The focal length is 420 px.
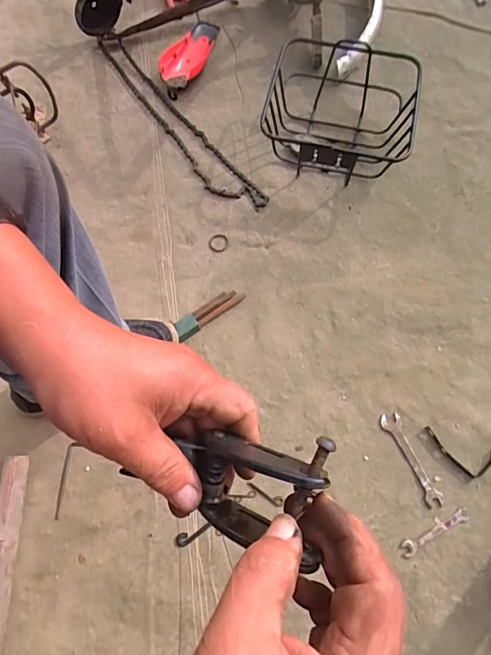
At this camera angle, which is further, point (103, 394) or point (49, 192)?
point (49, 192)

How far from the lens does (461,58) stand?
0.85 meters

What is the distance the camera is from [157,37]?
904 mm

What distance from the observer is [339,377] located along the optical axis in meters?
0.69

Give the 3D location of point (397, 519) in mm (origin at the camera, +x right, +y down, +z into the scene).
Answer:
(228, 289, 624)

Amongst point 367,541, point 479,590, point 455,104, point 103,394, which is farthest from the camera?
point 455,104

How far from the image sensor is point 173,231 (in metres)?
0.78

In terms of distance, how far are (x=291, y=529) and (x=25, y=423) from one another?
1.994 feet

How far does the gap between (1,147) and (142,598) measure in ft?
1.96

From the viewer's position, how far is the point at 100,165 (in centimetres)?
82.7

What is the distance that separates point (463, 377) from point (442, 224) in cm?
28.1

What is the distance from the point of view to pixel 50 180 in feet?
1.16

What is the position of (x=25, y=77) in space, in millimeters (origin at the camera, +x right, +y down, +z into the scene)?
(-441, -499, 830)

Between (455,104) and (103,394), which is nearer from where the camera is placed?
(103,394)

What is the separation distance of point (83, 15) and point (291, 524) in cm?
105.5

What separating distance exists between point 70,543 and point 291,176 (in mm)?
722

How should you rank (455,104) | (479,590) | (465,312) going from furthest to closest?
1. (455,104)
2. (465,312)
3. (479,590)

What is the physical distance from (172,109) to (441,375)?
2.355 feet

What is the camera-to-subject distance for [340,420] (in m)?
0.67

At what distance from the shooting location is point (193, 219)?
2.562 ft

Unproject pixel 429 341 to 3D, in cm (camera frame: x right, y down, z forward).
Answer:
(31.2, 2.5, 70.5)

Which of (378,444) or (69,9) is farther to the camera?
(69,9)

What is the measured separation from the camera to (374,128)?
2.642ft
